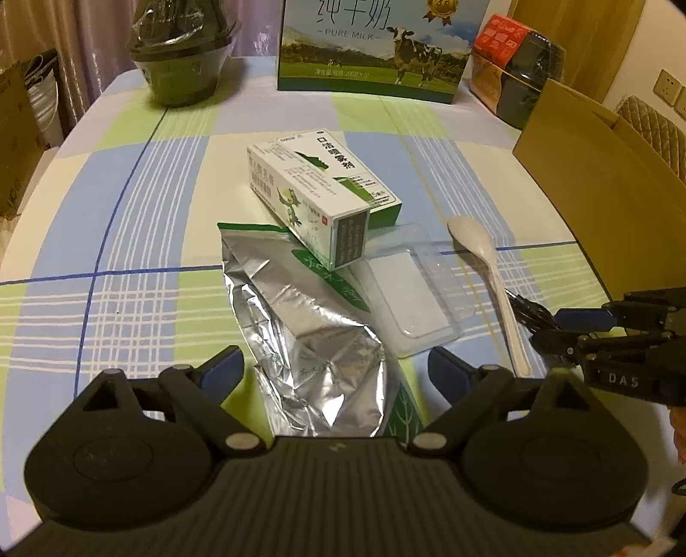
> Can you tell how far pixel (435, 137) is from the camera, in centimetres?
Pixel (435, 137) sits about 36.4 cm away.
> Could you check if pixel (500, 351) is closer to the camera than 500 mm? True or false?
true
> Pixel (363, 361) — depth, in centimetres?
Approximately 13.2 cm.
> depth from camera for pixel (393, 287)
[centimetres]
Maybe 22.6 cm.
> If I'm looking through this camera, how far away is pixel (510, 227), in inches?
Depth: 11.4 in.
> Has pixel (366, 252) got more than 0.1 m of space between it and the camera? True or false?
true
